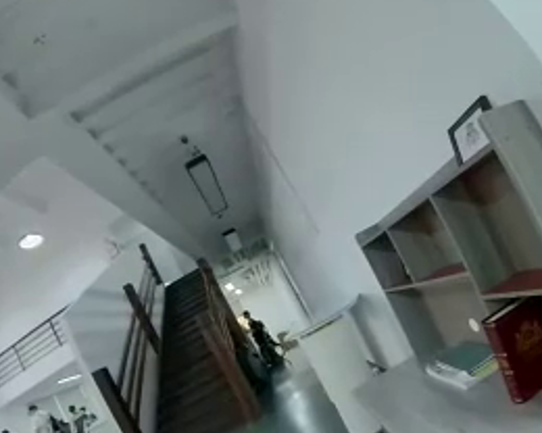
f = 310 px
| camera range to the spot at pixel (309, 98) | 61 in |
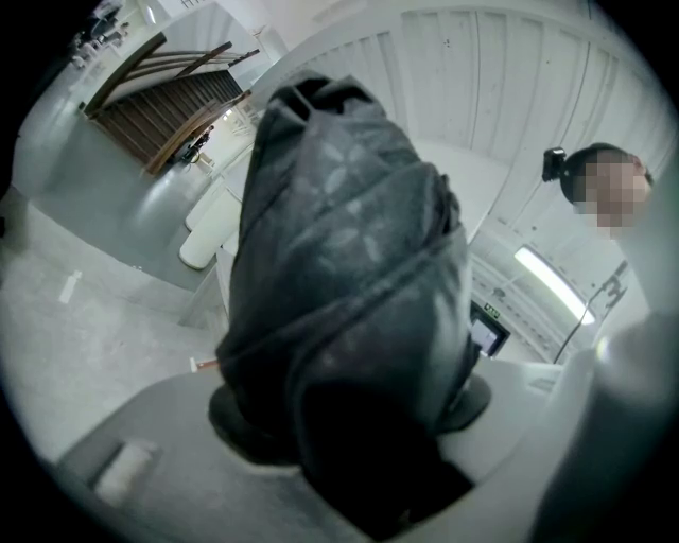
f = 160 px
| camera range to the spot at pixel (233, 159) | 124 in |
